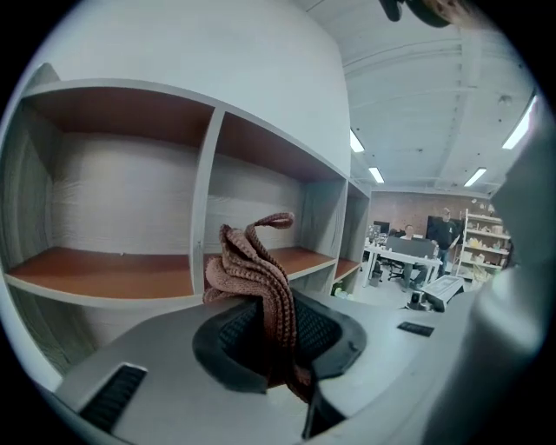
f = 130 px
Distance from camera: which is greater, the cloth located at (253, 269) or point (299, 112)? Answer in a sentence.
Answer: I'd go with point (299, 112).
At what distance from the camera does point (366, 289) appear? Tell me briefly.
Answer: About 2.11 meters from the camera.
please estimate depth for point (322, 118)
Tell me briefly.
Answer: About 0.44 meters.
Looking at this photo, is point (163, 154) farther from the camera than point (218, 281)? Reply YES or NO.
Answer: YES
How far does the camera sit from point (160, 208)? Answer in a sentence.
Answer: The depth is 0.19 meters.
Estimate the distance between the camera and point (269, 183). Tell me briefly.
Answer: Around 0.32 meters.
